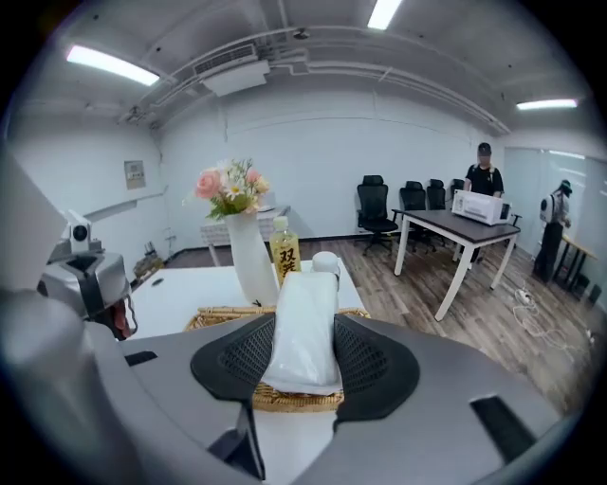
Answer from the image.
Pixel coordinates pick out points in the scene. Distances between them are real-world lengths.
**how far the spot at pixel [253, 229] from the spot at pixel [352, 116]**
2.52 m

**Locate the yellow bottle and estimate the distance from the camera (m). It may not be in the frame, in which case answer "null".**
[285, 252], 0.29 m

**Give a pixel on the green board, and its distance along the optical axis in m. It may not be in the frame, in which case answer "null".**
null

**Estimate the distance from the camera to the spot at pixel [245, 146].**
1.92 m

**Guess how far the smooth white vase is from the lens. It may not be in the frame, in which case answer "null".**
0.30 m

